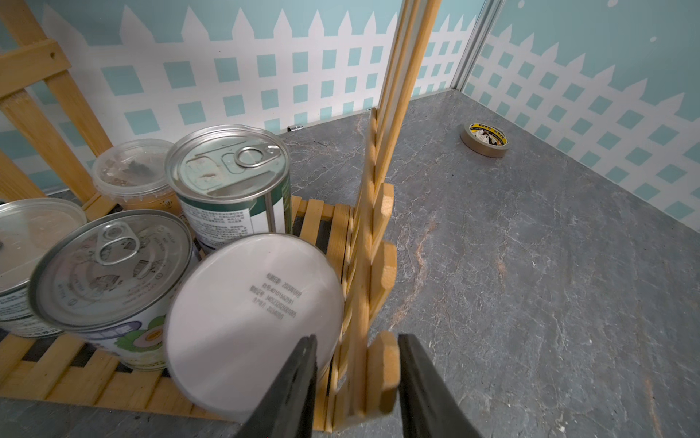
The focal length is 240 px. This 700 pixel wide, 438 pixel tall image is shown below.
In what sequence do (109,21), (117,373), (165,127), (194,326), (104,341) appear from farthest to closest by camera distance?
(165,127) > (109,21) > (117,373) > (104,341) > (194,326)

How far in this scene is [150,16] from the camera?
0.273m

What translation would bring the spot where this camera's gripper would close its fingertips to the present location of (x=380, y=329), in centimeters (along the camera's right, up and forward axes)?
(2.6, -5.9, 14.9)

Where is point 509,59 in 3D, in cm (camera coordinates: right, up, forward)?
(42.1, 38.7, 66.1)

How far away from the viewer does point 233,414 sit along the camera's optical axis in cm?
9.9

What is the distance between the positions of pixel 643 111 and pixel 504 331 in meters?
0.593

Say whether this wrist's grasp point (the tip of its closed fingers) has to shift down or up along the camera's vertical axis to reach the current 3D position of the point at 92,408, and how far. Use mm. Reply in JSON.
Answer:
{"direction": "down", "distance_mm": 84}

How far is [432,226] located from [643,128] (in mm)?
559

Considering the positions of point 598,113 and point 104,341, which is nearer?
point 104,341

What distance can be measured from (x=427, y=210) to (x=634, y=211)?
1.425 ft

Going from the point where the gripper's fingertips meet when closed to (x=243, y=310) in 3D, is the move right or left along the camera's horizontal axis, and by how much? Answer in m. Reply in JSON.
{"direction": "left", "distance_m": 0.055}

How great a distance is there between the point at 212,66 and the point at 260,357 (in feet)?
1.227

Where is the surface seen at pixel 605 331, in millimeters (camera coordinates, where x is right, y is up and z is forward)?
(297, -132, 287)

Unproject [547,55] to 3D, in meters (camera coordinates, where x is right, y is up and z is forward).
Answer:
(0.473, 0.359, 0.596)

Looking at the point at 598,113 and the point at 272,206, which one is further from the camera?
the point at 598,113

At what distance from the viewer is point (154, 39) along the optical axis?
0.287 m

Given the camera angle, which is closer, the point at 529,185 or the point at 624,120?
the point at 529,185

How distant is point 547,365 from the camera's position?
0.823ft

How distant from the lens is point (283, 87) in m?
0.425

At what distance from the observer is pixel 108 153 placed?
0.215 metres

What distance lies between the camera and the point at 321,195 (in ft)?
1.149

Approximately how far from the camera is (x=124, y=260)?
14.6 cm

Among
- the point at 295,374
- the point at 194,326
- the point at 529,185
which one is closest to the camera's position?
the point at 295,374

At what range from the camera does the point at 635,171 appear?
544 mm

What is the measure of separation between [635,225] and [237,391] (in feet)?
2.118

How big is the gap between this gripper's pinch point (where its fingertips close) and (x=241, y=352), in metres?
0.054

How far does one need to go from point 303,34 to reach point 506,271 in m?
0.449
